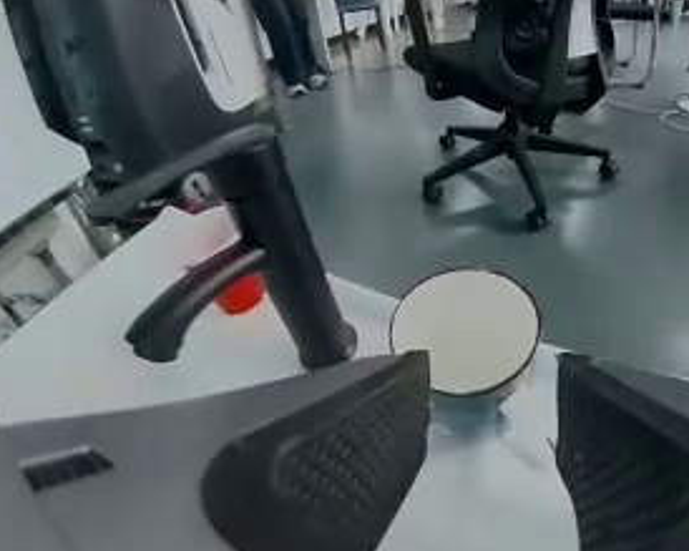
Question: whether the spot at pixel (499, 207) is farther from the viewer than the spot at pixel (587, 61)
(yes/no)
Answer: Yes.

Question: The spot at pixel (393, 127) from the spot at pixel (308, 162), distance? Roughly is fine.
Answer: About 435mm.

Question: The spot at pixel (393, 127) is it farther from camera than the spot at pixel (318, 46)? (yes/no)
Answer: No.

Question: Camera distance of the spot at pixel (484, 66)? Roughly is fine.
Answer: About 737mm.

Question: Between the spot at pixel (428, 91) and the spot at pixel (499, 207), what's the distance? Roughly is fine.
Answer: About 430mm.

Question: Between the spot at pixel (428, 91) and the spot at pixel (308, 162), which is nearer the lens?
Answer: The spot at pixel (428, 91).

